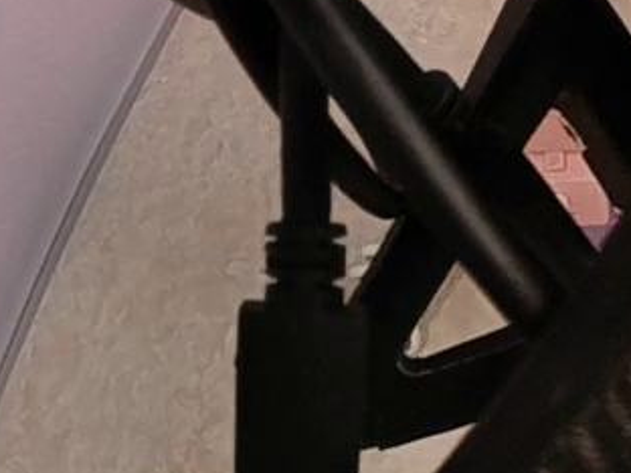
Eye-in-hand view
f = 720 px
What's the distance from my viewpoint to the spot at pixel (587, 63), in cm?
12.0 centimetres
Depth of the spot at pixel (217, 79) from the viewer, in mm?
691 millimetres
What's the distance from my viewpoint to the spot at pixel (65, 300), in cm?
62.9 centimetres
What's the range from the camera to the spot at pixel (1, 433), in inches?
23.0 inches
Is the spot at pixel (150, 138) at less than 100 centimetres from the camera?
yes
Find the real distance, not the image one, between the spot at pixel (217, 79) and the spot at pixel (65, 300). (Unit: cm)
25.8 centimetres
